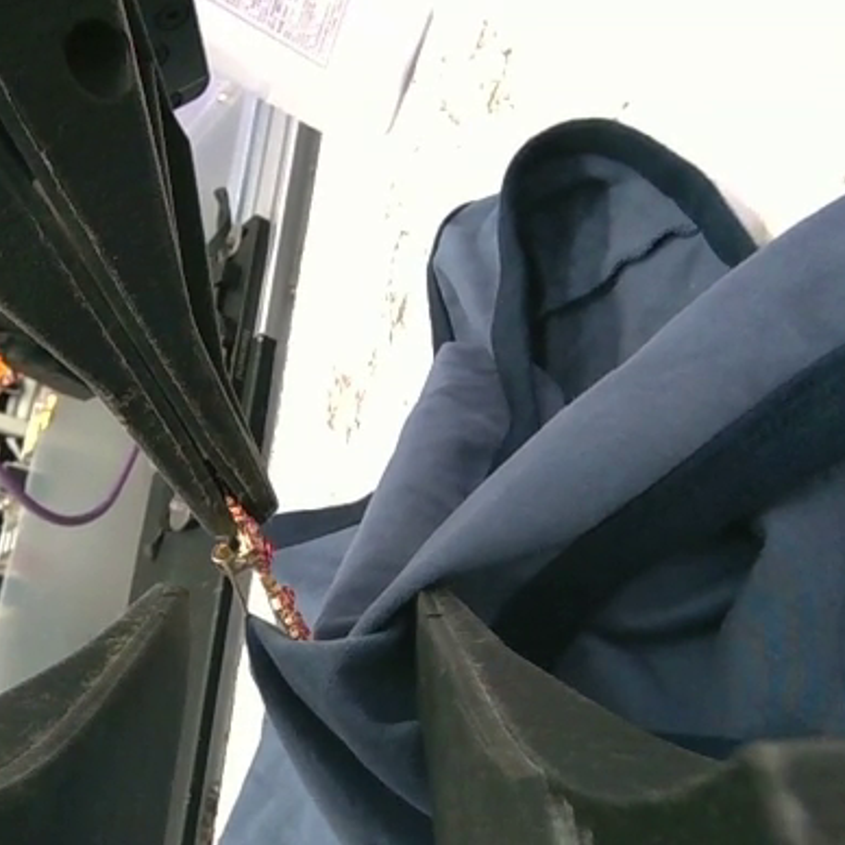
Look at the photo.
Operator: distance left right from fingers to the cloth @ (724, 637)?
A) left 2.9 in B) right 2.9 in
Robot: B
